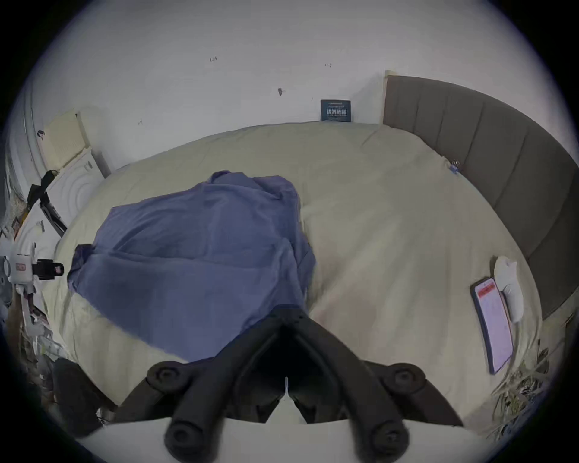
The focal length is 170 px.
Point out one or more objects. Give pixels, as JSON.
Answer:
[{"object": "phone", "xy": [494, 322]}]

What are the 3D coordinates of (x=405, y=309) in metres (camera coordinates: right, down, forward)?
(0.142, 0.095, 0.166)

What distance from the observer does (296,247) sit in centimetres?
21.9

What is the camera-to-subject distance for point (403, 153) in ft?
1.303

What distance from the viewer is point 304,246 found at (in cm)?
22.5

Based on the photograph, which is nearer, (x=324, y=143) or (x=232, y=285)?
(x=232, y=285)

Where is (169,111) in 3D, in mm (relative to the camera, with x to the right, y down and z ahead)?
(-737, -742, 707)

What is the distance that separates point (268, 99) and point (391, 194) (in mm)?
852

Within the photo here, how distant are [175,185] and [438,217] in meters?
0.638

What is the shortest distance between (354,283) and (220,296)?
6.50 inches

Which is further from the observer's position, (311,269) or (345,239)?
(345,239)

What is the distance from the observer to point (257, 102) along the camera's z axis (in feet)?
2.484

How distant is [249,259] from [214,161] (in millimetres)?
422

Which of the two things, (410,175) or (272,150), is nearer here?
(410,175)

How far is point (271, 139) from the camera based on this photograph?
58.3 cm

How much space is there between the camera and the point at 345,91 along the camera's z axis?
2.311ft

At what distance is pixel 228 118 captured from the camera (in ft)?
2.637

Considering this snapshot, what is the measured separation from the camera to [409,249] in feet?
0.704
